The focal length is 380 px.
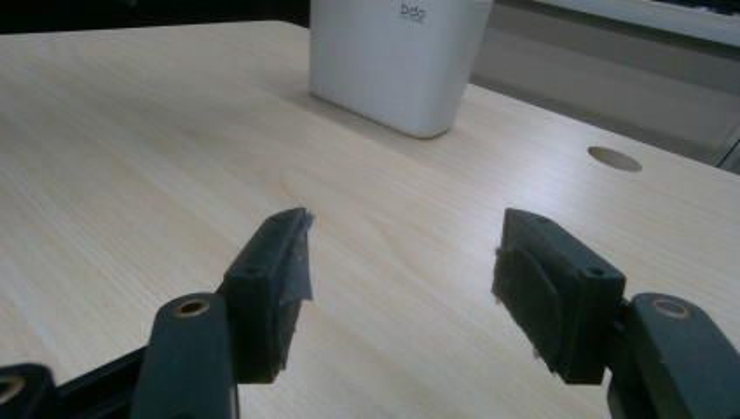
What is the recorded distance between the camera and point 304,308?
16.7cm

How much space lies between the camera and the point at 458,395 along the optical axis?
146mm

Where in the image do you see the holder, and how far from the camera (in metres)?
(397, 60), 0.298 metres

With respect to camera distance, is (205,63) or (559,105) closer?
(205,63)

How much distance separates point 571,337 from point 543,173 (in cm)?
26.5

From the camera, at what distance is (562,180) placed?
306mm

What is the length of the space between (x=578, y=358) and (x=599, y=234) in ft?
0.693

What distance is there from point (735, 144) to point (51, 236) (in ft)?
5.608

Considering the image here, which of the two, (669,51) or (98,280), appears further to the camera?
(669,51)

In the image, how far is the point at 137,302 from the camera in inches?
6.14

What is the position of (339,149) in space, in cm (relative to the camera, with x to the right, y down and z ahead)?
(-2.3, -4.5, 28.8)

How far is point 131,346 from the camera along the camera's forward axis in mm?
141

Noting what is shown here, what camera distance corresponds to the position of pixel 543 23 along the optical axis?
1361mm

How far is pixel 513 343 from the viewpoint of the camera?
0.170 metres

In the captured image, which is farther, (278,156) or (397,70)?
(397,70)

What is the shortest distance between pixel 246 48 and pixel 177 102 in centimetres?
17.4

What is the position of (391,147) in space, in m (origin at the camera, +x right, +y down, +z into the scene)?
(0.018, -0.049, 0.305)

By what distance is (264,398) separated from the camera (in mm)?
134
